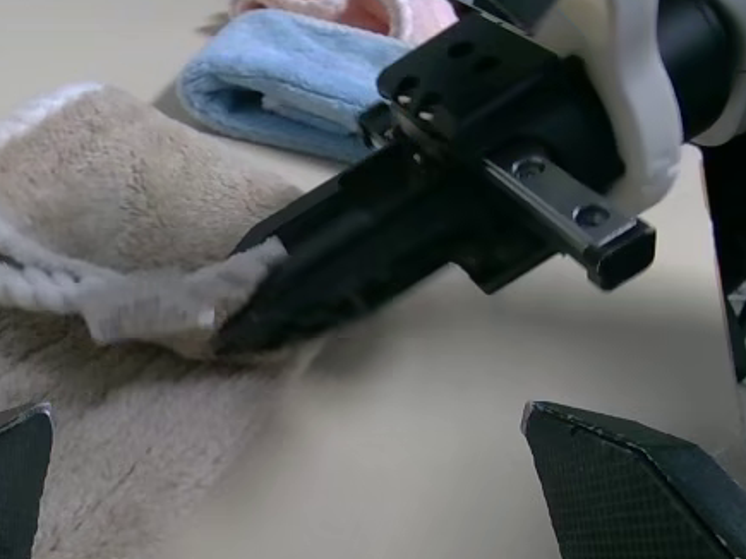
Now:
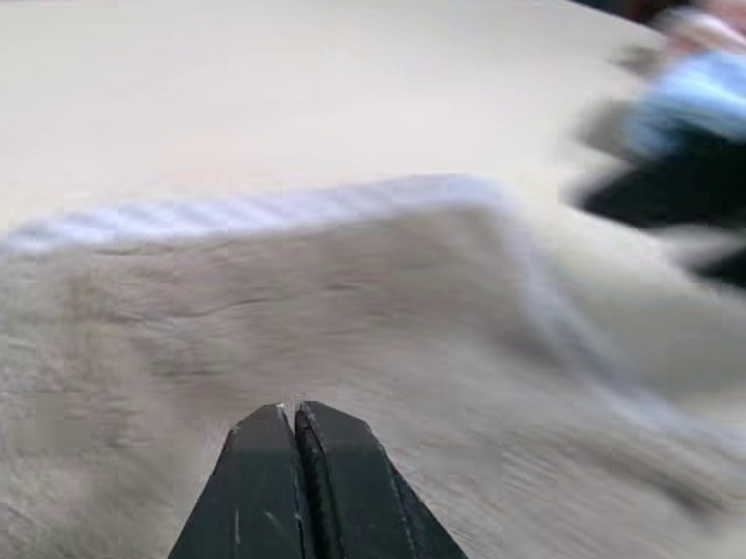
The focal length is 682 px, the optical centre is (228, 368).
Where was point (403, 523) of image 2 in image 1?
on the gripper
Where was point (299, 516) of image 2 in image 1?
on the gripper
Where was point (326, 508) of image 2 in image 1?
on the gripper
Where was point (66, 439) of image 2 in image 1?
out of view
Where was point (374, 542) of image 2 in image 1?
on the gripper
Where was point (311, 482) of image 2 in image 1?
on the gripper
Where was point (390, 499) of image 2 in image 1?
on the gripper
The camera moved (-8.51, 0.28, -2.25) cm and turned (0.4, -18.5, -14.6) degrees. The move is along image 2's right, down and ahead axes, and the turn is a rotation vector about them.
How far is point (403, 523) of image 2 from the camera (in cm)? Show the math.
Match in image 1: it moves with the camera, so can't triangulate
Depth by eye ≈ 6.8 cm
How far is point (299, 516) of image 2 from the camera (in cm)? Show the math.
Match in image 1: it moves with the camera, so can't triangulate
Depth by eye ≈ 7.1 cm
